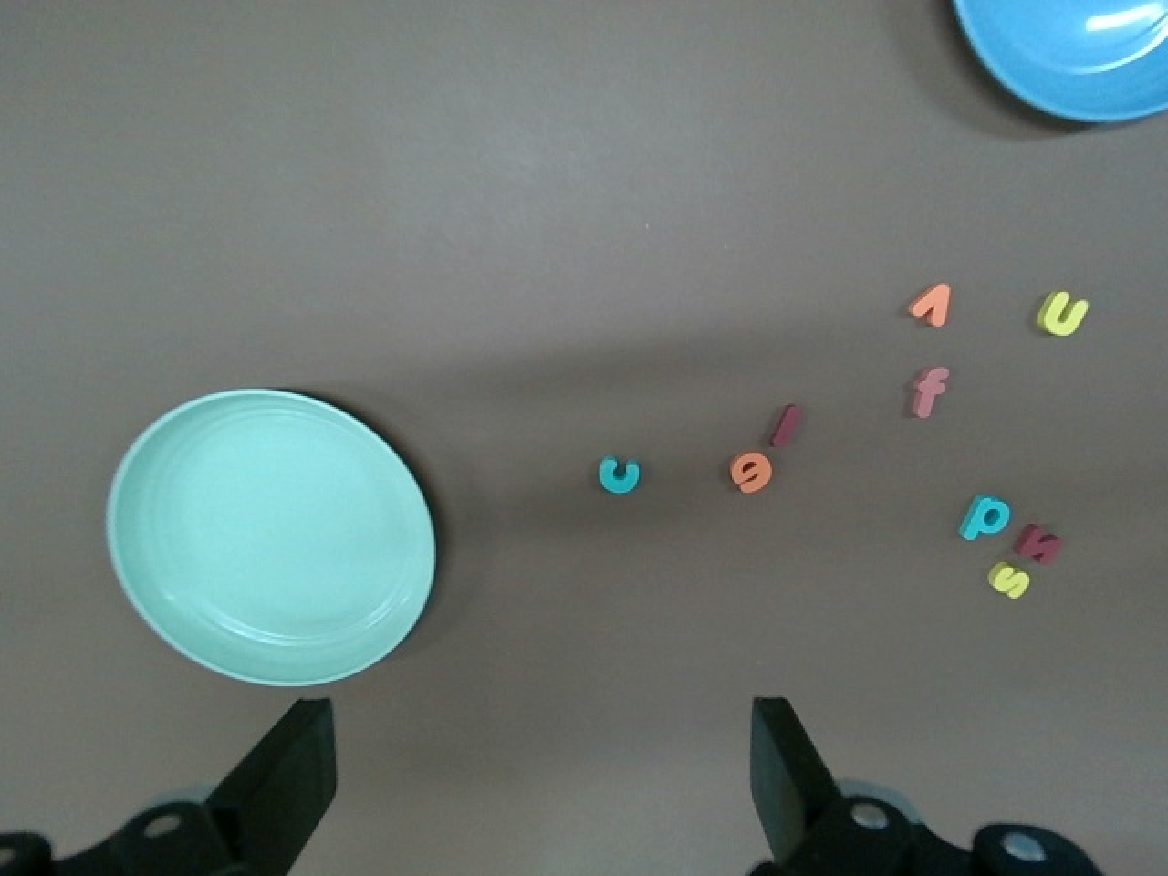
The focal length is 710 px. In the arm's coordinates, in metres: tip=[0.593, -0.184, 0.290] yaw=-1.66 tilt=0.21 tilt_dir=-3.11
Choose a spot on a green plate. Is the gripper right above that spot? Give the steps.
Green plate: at (269, 537)
Going straight down, the gripper lands at: (559, 410)
Error right in the picture ≈ -0.190 m
Error up in the picture ≈ -0.077 m
Picture right, in the arm's axes = (cos(yaw), sin(yaw)) = (cos(-1.66), sin(-1.66)) = (-0.089, -0.996)
Picture up, in the arm's axes = (-sin(yaw), cos(yaw)) = (0.996, -0.089)
Move = error right × picture right + error up × picture up = -0.190 × (-0.089, -0.996) + (-0.077) × (0.996, -0.089) = (-0.060, 0.196) m
Target = tip + move = (0.593, -0.184) + (-0.060, 0.196) = (0.533, 0.012) m
Length of the move = √((-0.060)² + 0.196²) = 0.205 m
Lined up (within 0.02 m)? 0.205 ≥ 0.02, so no
